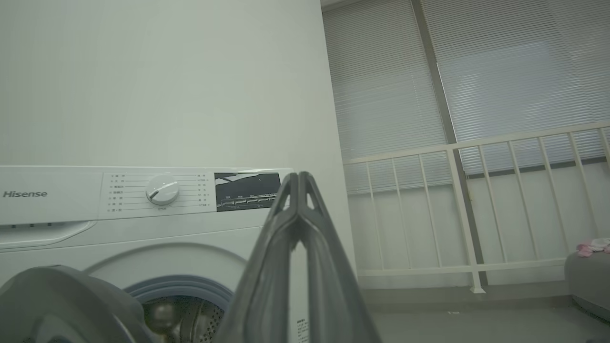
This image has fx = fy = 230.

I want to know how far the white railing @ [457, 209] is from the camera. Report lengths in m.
From the viewpoint of this photo, the white railing @ [457, 209] is 1.59 m away.
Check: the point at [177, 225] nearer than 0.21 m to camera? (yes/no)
No
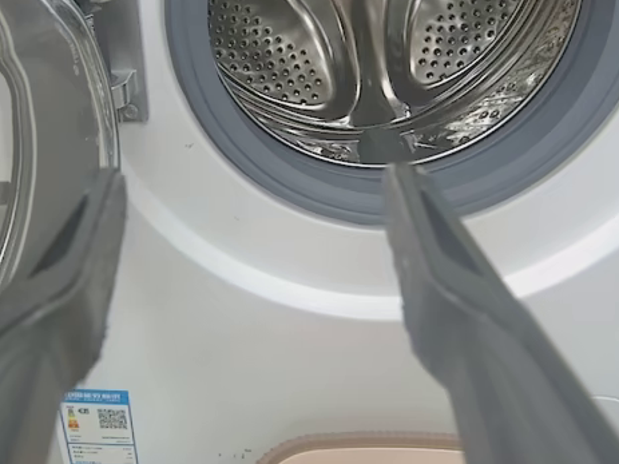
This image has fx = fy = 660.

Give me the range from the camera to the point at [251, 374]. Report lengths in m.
Looking through the camera, the point at [251, 374] is about 0.60 m away.
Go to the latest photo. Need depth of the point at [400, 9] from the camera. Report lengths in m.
The point at [400, 9] lies at roughly 0.82 m from the camera.
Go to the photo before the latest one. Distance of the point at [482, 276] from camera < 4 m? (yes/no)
Yes
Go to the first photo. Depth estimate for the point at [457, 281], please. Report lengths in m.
The range from the camera to the point at [457, 281] is 1.54 m.
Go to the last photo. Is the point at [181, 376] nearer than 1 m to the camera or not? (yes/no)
Yes
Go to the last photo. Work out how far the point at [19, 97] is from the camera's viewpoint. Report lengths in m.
The z-distance from the camera to the point at [19, 97] is 0.32 m.
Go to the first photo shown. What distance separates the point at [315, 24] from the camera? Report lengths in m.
The range from the camera to the point at [315, 24] is 1.42 m.
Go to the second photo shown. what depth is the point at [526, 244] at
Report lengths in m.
Relative to the camera, the point at [526, 244] sits at a depth of 0.55 m.
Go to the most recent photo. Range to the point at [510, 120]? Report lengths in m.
Looking through the camera, the point at [510, 120] is about 0.54 m away.
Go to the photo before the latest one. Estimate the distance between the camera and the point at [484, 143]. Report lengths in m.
Along the camera's viewing axis, the point at [484, 143] is 1.49 m out.
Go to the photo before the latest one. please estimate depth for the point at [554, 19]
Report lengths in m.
The distance between the lens and the point at [554, 19] is 1.42 m.
